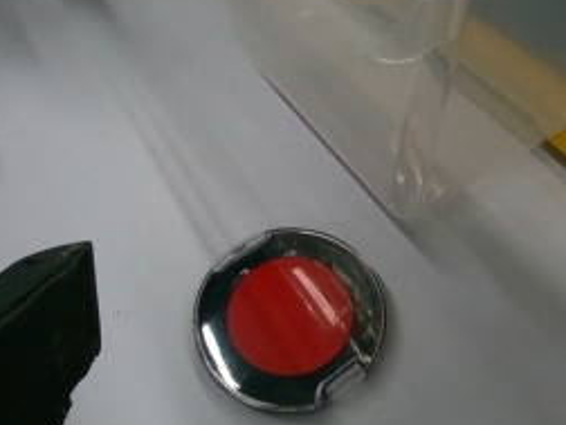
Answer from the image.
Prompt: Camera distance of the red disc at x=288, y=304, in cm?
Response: 15.8 cm

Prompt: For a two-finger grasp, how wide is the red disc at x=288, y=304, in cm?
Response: 3.9 cm

